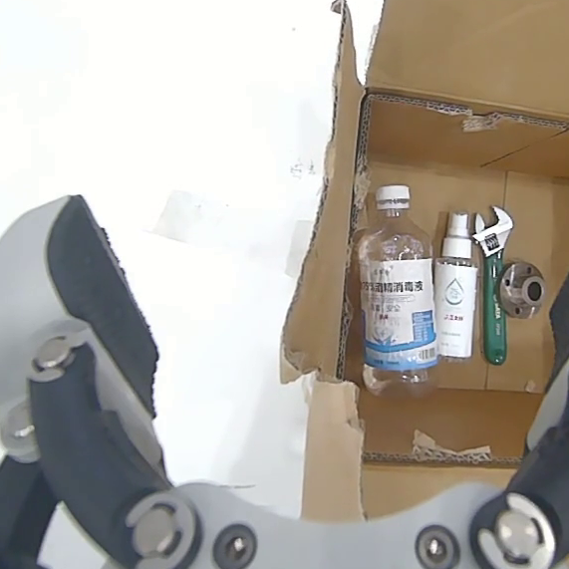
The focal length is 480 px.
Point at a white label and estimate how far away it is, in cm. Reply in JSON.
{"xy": [400, 334], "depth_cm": 39.1}
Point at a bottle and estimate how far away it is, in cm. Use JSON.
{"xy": [395, 253], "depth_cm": 40.4}
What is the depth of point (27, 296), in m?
0.080
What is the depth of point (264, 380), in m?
0.440
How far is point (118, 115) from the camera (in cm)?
43.6
